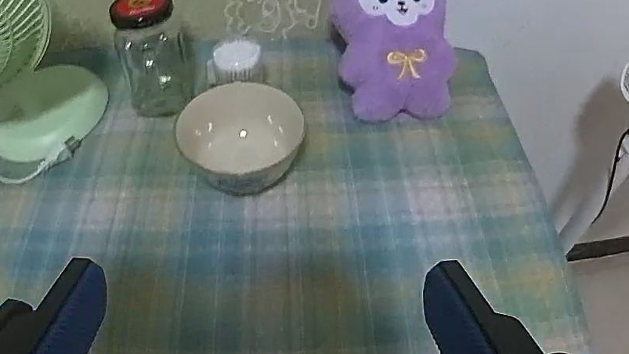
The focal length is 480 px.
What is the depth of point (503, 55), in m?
0.66
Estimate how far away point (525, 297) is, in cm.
37.8
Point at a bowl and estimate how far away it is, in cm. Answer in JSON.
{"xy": [243, 133], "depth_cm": 50.2}
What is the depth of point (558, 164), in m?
0.84
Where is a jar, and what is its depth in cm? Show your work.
Location: (151, 48)
Opposite edges: (120, 62), (185, 43)
Size in pixels = √((185 − 120)² + (62 − 43)²) = 68 px
True size ≈ 7.4 cm
Distance = focal length × true size ÷ size in pixels = 480 × 7.4 ÷ 68 = 52.2 cm
